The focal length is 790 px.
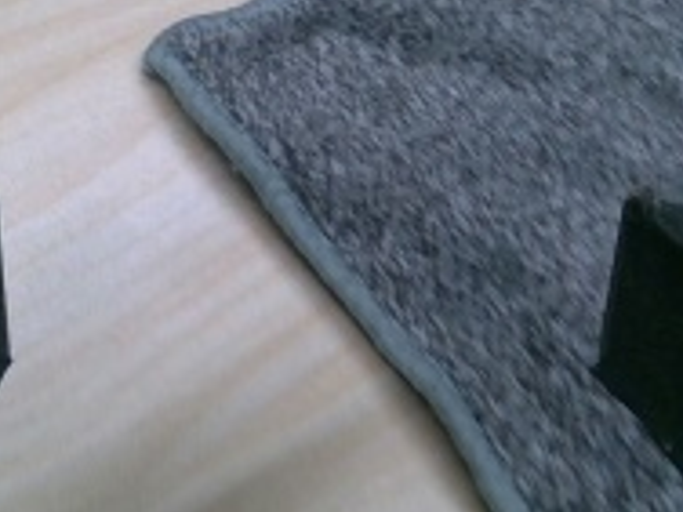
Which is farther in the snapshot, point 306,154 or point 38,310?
point 306,154

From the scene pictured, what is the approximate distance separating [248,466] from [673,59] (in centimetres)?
15.4

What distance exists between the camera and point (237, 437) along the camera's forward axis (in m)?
0.140

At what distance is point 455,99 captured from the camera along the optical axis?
0.616ft

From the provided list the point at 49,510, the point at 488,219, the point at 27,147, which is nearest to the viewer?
the point at 49,510

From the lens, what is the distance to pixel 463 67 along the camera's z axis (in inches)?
7.65

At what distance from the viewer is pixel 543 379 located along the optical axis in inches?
6.37

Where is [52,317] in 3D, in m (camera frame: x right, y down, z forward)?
(-0.053, 0.011, 0.139)

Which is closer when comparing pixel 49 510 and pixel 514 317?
pixel 49 510

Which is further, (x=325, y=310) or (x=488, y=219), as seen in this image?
(x=488, y=219)

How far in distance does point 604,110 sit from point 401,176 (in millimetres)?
59

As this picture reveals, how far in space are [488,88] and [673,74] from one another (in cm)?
5.3

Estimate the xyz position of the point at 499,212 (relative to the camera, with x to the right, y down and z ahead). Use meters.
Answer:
(0.033, -0.010, 0.177)

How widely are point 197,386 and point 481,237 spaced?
0.069 meters

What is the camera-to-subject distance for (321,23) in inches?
7.38

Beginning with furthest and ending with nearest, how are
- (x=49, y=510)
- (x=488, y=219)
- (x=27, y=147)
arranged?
(x=488, y=219) → (x=27, y=147) → (x=49, y=510)

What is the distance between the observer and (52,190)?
0.149m

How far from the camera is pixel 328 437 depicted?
0.475 feet

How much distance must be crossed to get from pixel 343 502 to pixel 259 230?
0.054m

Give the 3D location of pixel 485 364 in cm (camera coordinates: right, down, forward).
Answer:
(2.7, 2.1, 16.0)

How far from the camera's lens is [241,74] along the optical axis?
0.566 feet

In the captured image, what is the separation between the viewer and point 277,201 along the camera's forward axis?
0.529 feet

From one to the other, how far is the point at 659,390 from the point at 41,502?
0.306ft
